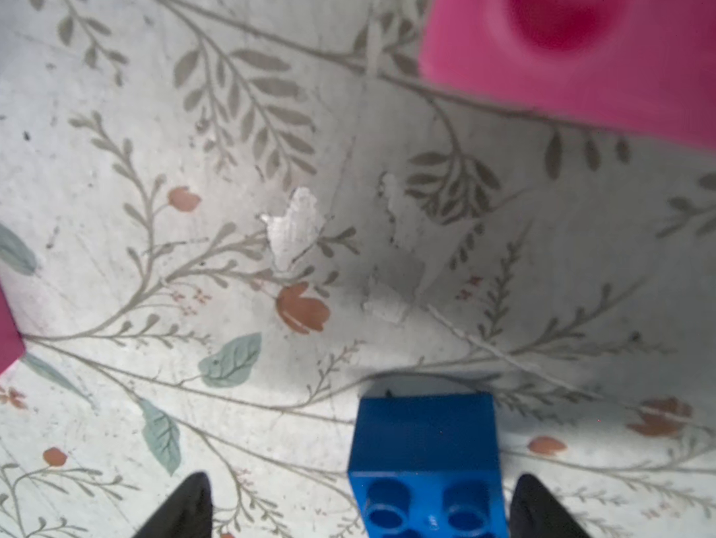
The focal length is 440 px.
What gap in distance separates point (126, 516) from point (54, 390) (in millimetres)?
57

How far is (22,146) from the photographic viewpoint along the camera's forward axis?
0.089 metres

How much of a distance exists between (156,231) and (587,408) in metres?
0.101

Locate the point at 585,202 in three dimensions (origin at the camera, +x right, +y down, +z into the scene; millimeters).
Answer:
(40, -11, 76)

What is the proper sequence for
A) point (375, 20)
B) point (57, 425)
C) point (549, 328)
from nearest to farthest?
point (375, 20), point (549, 328), point (57, 425)

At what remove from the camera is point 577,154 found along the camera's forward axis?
7.2 cm

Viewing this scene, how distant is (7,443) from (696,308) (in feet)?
0.638

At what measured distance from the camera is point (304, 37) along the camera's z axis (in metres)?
0.070

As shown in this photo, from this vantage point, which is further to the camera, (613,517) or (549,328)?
(613,517)

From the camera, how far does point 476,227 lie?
0.082 metres

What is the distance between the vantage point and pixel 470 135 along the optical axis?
0.074m

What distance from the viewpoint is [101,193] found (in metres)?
0.092

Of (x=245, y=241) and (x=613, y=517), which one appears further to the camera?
(x=613, y=517)

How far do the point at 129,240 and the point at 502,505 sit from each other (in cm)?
9.5

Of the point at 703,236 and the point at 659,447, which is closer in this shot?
the point at 703,236

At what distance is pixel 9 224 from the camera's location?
0.330ft

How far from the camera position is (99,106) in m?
0.082

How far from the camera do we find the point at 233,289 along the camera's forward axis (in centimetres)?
9.9

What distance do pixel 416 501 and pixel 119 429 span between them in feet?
0.298

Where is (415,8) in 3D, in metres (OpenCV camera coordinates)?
(0.009, -0.037, 0.065)

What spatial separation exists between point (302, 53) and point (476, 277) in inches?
1.96

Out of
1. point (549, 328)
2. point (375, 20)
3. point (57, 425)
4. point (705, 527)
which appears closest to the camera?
point (375, 20)

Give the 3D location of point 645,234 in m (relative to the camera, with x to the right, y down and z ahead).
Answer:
(0.051, -0.006, 0.077)
